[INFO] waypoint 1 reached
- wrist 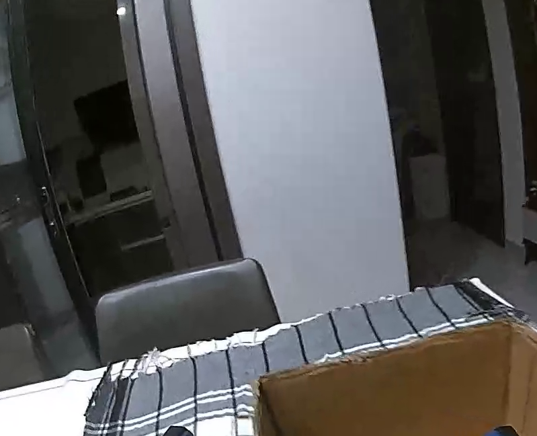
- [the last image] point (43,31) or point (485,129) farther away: Point (43,31)
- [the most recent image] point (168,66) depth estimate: 1.44 m
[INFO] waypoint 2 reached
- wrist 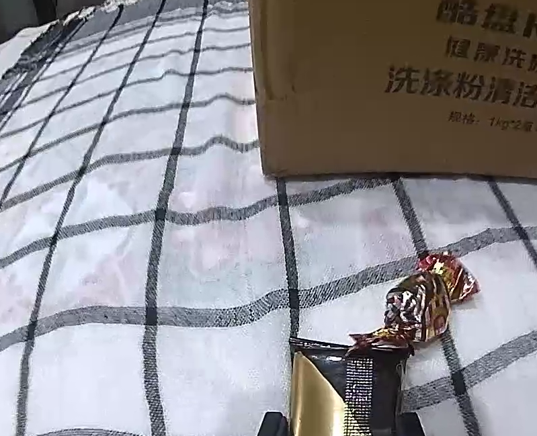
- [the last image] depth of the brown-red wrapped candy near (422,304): 0.13 m
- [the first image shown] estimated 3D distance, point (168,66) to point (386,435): 1.44 m
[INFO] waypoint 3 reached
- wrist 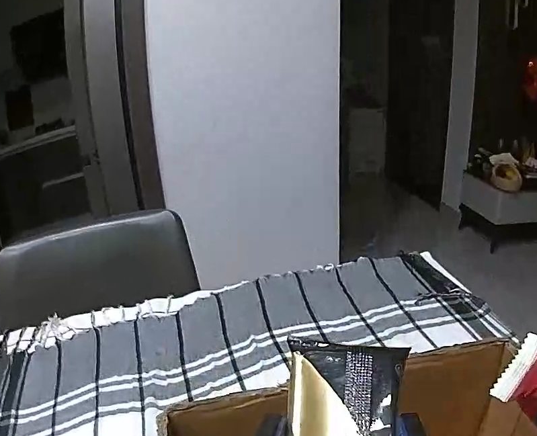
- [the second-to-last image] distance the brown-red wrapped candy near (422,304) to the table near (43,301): 0.16 m
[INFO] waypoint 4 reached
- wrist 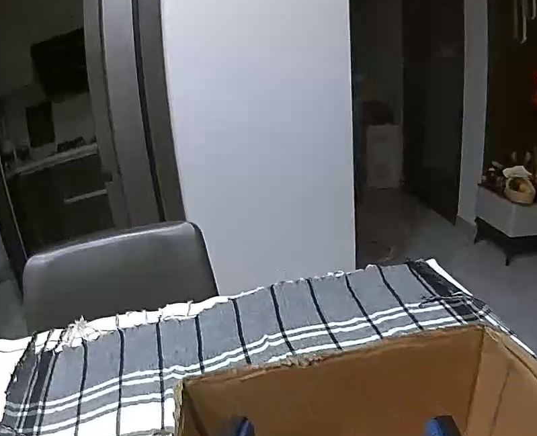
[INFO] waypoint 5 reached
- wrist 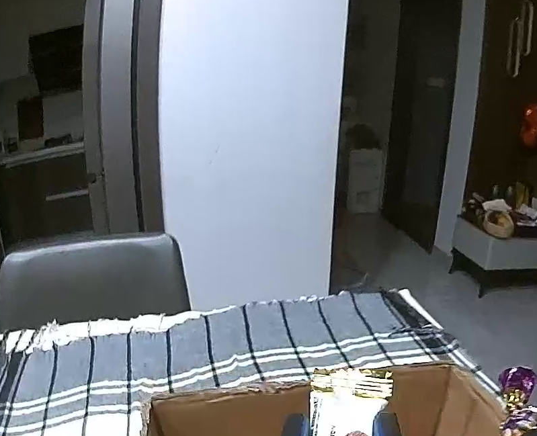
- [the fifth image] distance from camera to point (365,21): 3.46 m
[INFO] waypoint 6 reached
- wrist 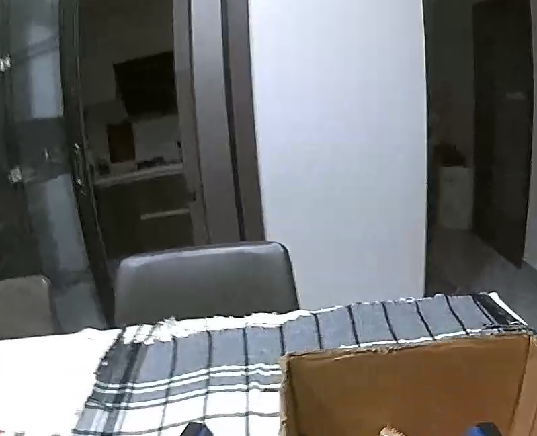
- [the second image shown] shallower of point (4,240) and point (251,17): Point (251,17)
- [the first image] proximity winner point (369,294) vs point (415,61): Point (369,294)
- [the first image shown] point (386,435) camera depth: 0.32 m
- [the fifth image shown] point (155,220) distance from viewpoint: 1.38 m
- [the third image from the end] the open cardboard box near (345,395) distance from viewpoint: 0.27 m
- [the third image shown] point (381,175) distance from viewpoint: 3.54 m
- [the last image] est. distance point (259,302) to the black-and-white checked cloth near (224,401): 0.28 m
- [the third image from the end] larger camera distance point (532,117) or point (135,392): Point (532,117)
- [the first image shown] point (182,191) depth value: 1.59 m
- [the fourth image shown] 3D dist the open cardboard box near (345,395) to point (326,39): 1.24 m
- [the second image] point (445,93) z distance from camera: 0.16 m
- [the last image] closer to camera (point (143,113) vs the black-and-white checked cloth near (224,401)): The black-and-white checked cloth near (224,401)
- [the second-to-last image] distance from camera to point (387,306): 0.65 m
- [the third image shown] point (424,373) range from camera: 0.23 m
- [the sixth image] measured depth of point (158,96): 3.51 m
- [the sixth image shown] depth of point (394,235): 1.47 m
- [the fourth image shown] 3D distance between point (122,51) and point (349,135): 0.85 m
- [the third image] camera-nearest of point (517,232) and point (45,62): Point (517,232)
